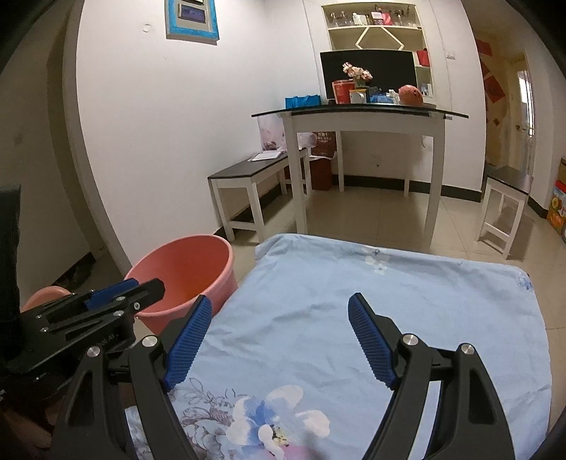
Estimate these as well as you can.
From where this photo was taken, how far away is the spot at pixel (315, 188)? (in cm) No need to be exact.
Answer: 197 cm
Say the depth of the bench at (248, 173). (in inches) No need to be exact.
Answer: 44 in
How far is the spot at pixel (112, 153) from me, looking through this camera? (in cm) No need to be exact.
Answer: 65 cm
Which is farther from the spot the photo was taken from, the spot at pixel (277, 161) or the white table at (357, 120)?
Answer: The spot at pixel (277, 161)
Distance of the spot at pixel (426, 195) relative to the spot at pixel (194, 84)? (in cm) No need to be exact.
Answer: 200 cm
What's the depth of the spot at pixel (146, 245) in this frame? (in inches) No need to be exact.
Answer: 35 in
